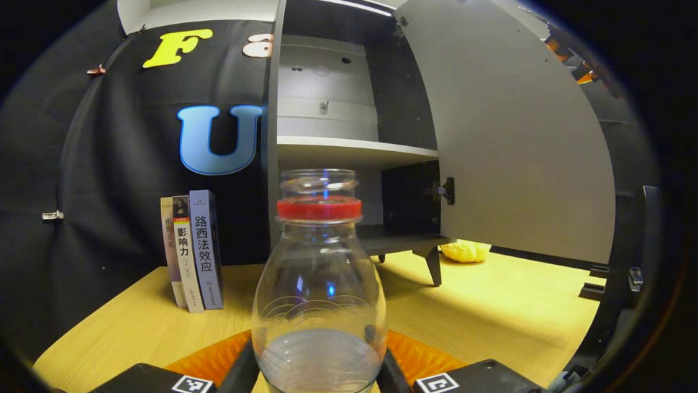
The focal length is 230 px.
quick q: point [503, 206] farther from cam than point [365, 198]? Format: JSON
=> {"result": false}
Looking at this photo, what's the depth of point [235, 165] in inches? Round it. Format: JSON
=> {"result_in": 27}
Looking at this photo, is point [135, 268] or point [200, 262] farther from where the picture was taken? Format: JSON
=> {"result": "point [135, 268]"}
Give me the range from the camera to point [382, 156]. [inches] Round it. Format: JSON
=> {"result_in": 18}
